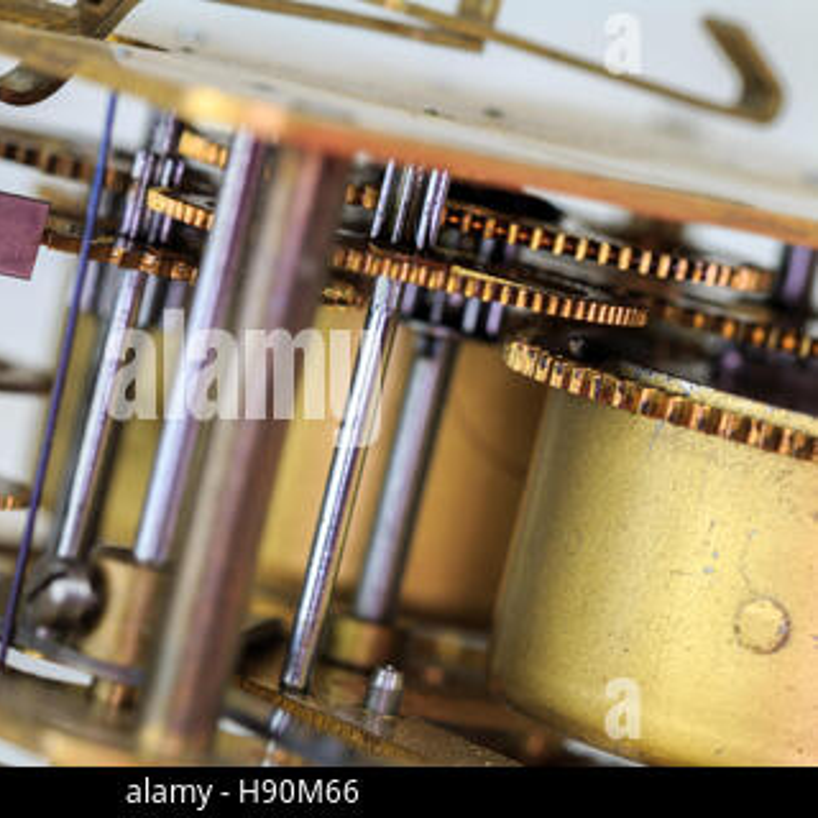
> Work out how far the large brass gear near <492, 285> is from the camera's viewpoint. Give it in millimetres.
About 193 millimetres.
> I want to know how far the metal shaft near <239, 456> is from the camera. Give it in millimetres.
The camera is 168 millimetres from the metal shaft near <239, 456>.
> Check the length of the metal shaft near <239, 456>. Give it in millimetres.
I make the metal shaft near <239, 456> about 33 millimetres.
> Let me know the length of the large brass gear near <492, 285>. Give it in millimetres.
I make the large brass gear near <492, 285> about 20 millimetres.
